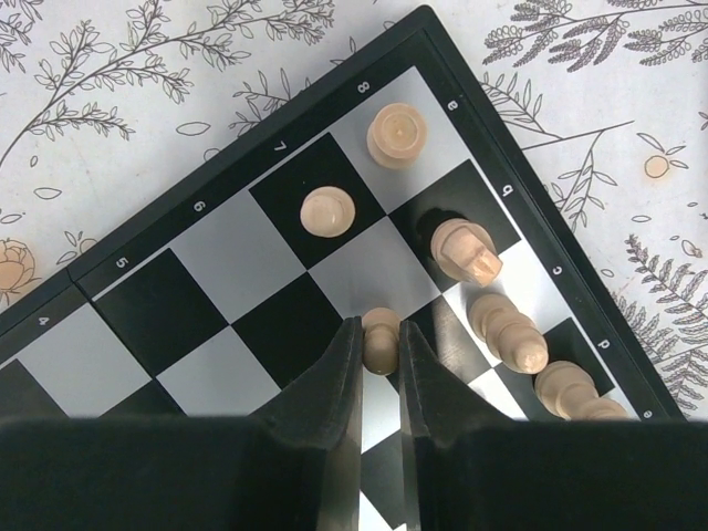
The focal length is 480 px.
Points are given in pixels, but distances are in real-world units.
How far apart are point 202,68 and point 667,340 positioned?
195 millimetres

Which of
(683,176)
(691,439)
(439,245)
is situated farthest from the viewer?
(683,176)

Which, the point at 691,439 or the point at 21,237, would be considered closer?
the point at 691,439

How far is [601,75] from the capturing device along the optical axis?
0.518 feet

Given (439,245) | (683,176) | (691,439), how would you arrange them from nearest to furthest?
(691,439) → (439,245) → (683,176)

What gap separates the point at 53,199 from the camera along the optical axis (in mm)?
173

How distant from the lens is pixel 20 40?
6.50 inches

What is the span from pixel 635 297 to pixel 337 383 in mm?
133

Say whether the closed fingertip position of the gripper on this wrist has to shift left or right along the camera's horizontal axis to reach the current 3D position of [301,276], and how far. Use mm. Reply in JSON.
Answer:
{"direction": "left", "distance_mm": 27}

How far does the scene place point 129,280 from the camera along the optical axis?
0.524 ft

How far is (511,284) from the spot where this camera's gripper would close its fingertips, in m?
0.045

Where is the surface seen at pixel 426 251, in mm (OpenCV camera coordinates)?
(24, -4, 154)

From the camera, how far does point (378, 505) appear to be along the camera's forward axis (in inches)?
6.65

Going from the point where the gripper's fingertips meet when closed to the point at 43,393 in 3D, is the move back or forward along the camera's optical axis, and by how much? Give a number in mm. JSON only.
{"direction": "forward", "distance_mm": 18}

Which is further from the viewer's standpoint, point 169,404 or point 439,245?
point 169,404

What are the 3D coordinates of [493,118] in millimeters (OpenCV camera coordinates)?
(44, -46, 147)

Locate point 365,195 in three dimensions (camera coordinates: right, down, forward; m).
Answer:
(0.004, -0.022, 0.152)

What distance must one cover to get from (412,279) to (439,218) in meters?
0.022

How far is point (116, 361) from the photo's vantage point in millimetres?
164

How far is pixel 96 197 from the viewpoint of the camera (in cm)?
17.2

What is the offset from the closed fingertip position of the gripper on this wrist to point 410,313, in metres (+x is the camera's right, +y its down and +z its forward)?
(0.009, -0.004, 0.009)

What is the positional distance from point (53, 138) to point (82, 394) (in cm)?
8.7

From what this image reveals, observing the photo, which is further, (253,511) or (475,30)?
(475,30)

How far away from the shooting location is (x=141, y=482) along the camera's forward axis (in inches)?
1.27

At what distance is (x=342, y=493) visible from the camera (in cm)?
6.9

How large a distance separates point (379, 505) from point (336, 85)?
0.143 meters

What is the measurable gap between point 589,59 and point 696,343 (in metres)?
0.114
